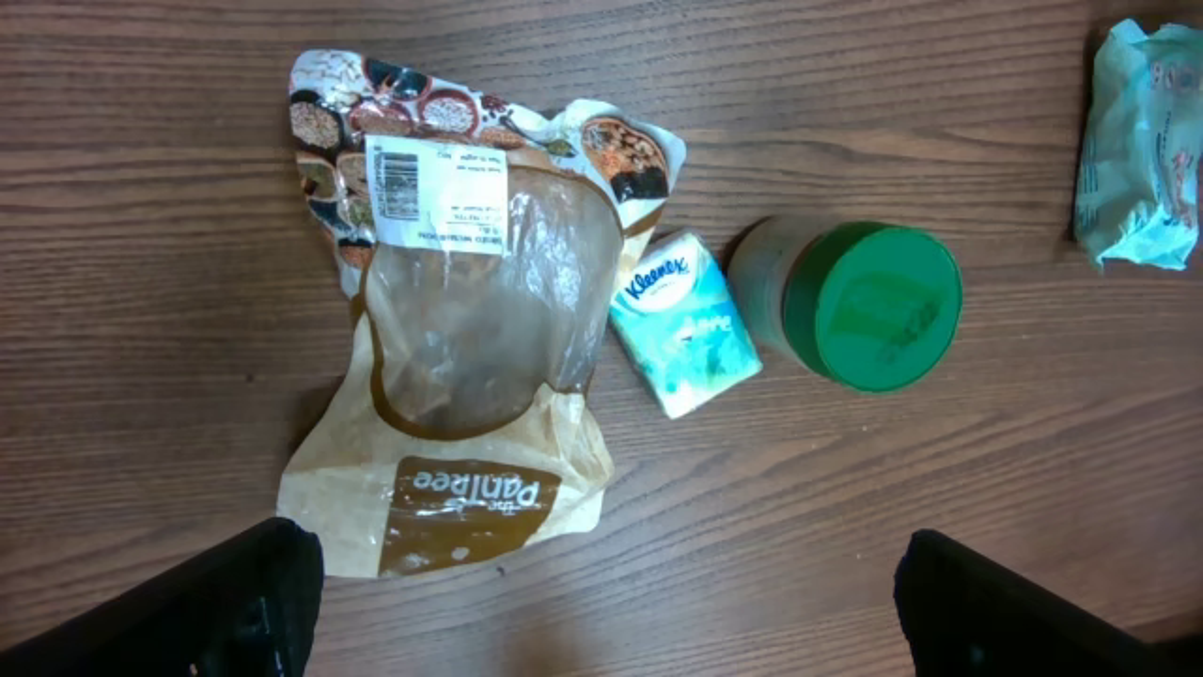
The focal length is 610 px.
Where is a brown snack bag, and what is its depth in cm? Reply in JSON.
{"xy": [485, 204], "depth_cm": 22.1}
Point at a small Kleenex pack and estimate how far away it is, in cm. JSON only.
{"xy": [673, 313], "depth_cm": 27.5}
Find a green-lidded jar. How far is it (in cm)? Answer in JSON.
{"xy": [846, 292], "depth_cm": 23.0}
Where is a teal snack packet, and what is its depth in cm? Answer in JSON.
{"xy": [1141, 143], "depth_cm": 31.3}
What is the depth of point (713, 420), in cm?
32.4
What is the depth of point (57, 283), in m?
0.242
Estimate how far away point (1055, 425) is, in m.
0.380
